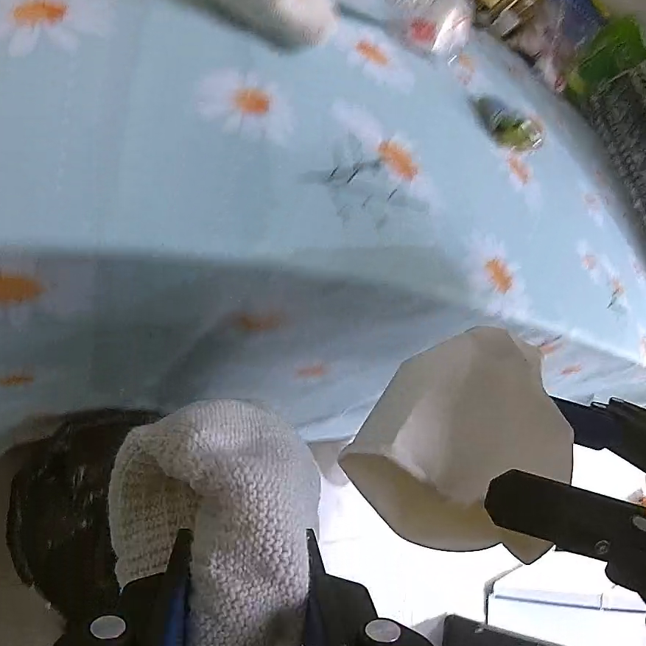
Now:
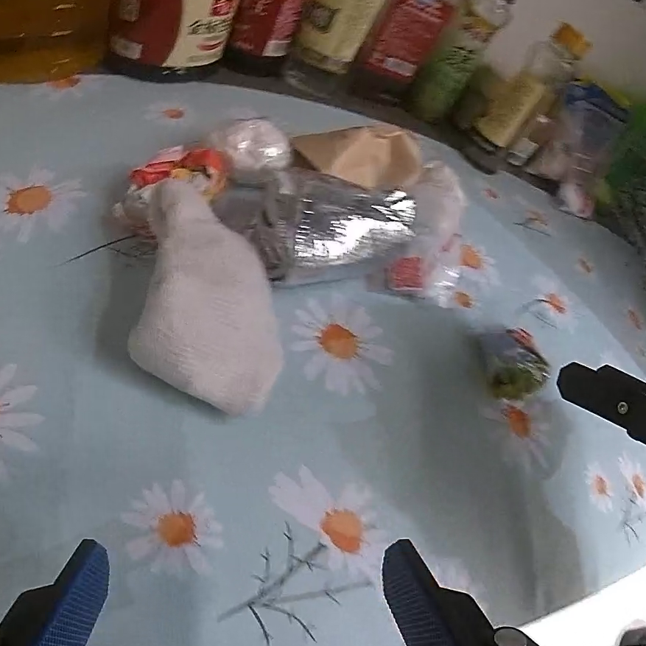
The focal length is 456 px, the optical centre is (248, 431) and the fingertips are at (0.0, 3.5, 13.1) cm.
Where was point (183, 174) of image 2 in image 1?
out of view
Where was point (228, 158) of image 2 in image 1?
out of view
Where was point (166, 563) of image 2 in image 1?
[243, 123]
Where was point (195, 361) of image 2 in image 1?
out of view
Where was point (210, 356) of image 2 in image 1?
out of view
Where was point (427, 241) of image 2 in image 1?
[441, 15]
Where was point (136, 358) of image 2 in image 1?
out of view
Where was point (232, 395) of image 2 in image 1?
[305, 23]
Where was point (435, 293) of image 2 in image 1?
[445, 52]
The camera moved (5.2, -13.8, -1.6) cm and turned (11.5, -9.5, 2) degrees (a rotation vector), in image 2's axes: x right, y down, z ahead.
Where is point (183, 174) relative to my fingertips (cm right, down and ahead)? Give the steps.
In image 1: out of view, so can't triangulate
Depth by eye ≈ 20.1 cm
Right of the camera ≈ -3.3 cm
Down from the camera ≈ -12.9 cm
Offset = (right, down, depth) − fingertips = (-3.3, -12.9, 20.1) − (0.0, 3.5, 13.1) = (-3.3, -16.4, 7.0) cm
Between the fingers? no
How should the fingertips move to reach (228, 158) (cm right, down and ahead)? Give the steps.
In image 1: out of view, so can't triangulate
Depth by eye ≈ 22.3 cm
Right of the camera ≈ -1.1 cm
Down from the camera ≈ -15.3 cm
Offset = (right, down, depth) − fingertips = (-1.1, -15.3, 22.3) − (0.0, 3.5, 13.1) = (-1.1, -18.8, 9.2) cm
Between the fingers? no
